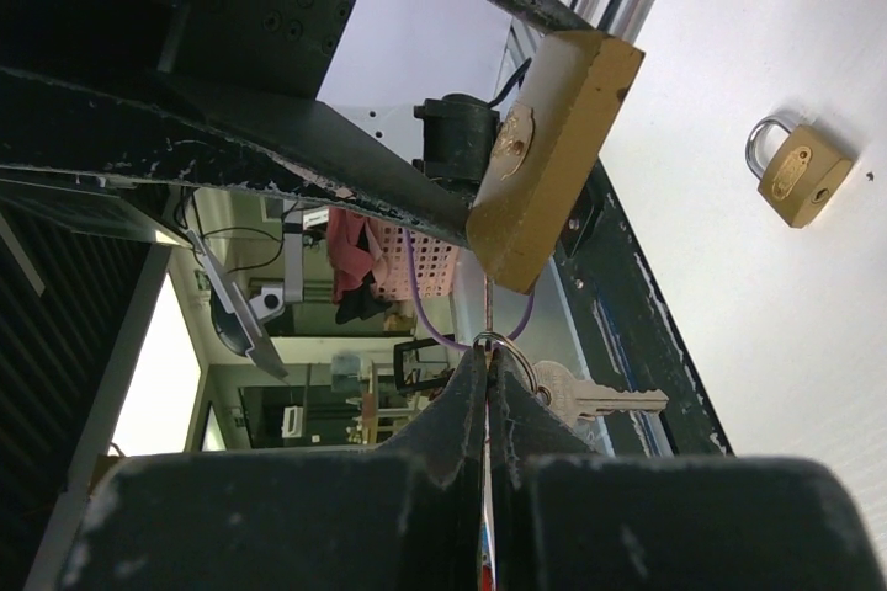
**How far would the fingers have to move in a straight line to touch the brass padlock? No need to be exact.**
Approx. 7 inches.

**Which way is the small key, left or right of the gripper jaws?**
Right.

